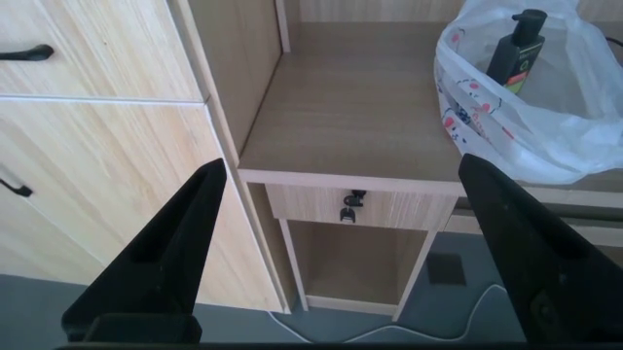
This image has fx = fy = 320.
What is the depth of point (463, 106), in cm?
42.3
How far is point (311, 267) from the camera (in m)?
0.930
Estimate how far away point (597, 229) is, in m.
0.460
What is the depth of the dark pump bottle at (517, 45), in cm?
46.3
